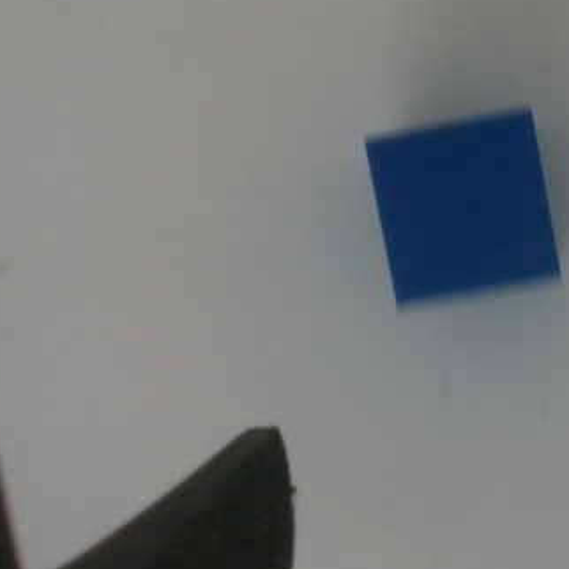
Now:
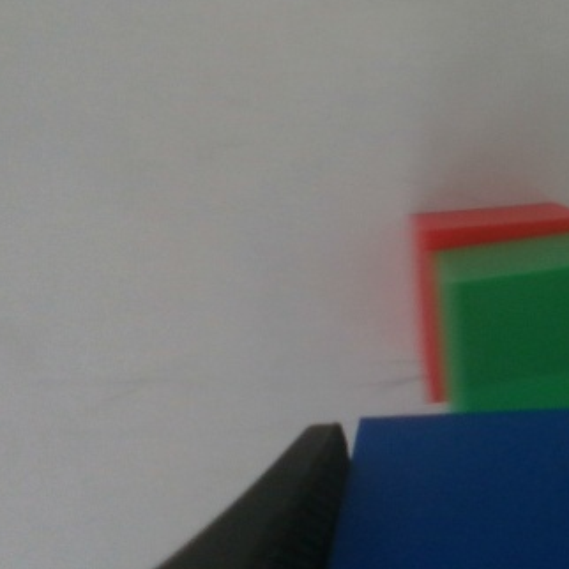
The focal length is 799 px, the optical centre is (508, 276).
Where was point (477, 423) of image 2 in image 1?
moved
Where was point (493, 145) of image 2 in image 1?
out of view
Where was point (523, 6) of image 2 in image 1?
out of view
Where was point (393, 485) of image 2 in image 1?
on the gripper
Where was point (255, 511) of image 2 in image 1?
on the gripper
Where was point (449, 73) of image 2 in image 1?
out of view
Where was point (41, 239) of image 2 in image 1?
out of view
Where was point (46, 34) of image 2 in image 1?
out of view
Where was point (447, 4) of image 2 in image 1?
out of view
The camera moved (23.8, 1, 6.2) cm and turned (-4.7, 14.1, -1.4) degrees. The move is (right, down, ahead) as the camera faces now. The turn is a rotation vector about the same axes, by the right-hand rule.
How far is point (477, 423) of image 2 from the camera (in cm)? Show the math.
Same point in image 1: it moved, so can't triangulate
Estimated depth ≈ 12.6 cm
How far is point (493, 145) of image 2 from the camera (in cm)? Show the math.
Same point in image 1: out of view, so can't triangulate
Estimated depth ≈ 27.3 cm
